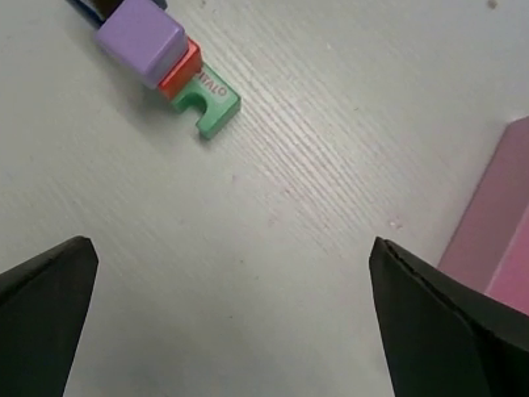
Left or right of the gripper: the purple block seen at x=141, y=34?
Answer:
Relative to my fingers, the purple block seen at x=141, y=34 is on my left.
Does the TCP fall short of the purple block seen at x=141, y=34 after 5 centimetres along its heading?
Answer:
yes
